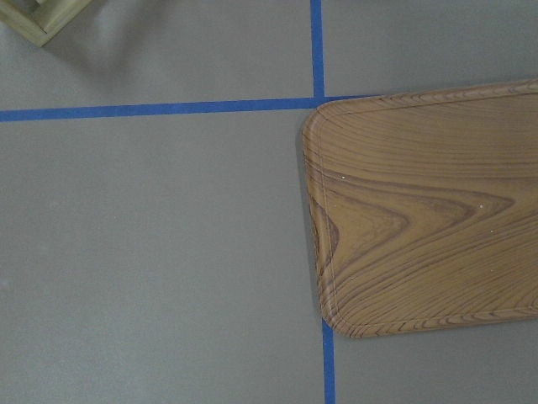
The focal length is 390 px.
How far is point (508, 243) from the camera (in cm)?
35.3
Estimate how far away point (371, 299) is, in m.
0.355
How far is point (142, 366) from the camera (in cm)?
36.9
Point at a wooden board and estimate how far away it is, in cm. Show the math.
Location: (423, 180)
Edges: (418, 93), (443, 327)
Size in the image = sqrt((443 - 418)**2 + (327 - 93)**2) = 235 px
True size ~ 21.3 cm
Distance = focal length * true size / size in the image = 390 * 21.3 / 235 = 35.3 cm
